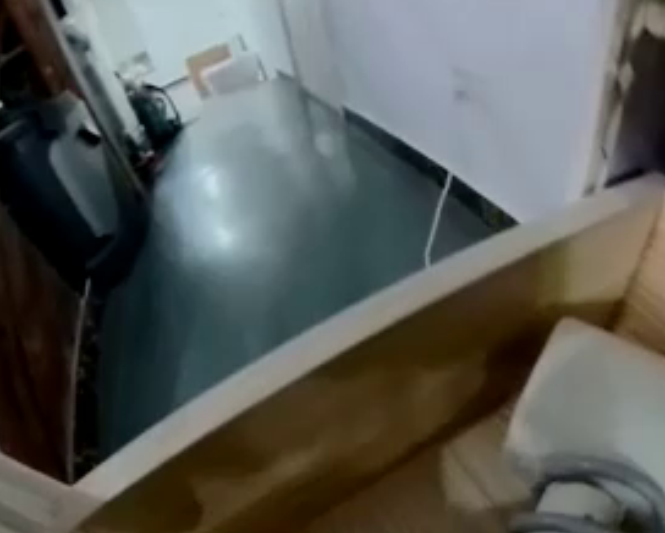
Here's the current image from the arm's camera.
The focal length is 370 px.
I'm trying to figure out how much farther back the spot at <150, 223> is than the spot at <243, 421>. Any idea? Use a full sentence.

Relative to the spot at <243, 421>, the spot at <150, 223> is further back by 178.7 centimeters.

I'm trying to figure out how much farther back the spot at <328, 138> is than the spot at <429, 282>. Any idea? Use a full sentence.

Relative to the spot at <429, 282>, the spot at <328, 138> is further back by 198.8 centimeters.

I'm trying to figure out how much farther back the spot at <375, 499> is than the spot at <294, 451>. Any idea? Use a full sentence.

Relative to the spot at <294, 451>, the spot at <375, 499> is further back by 3.4 centimeters.

What's the as-the-crow-flies distance from the spot at <429, 282> to the spot at <294, 451>? Use a full sentence.

A straight line from the spot at <429, 282> to the spot at <294, 451> would be 7.3 centimeters long.

Compute the depth of the spot at <629, 363> in camera coordinates. Use a full sentence.

The estimated depth of the spot at <629, 363> from the camera is 10.2 centimeters.

